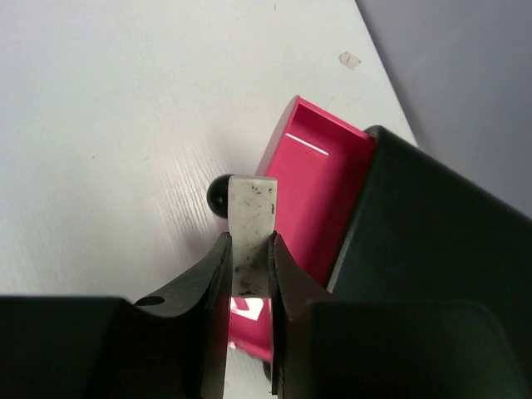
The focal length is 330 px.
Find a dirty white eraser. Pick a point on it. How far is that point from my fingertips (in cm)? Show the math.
Where the fingertips would meet: at (252, 240), depth ~ 14.9 cm
Dirty white eraser: at (252, 204), depth ~ 14.3 cm
Forward = object depth - fingertip depth = 14.3 - 14.9 = -0.6 cm
Right of the fingertips ~ 0.0 cm
Down from the fingertips ~ -1.7 cm
Straight-line distance = sqrt(forward**2 + right**2 + down**2) = sqrt((-0.6)**2 + 0.0**2 + (-1.7)**2) = 1.8 cm
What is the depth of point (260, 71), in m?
0.414
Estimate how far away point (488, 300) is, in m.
0.221
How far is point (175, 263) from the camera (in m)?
0.347
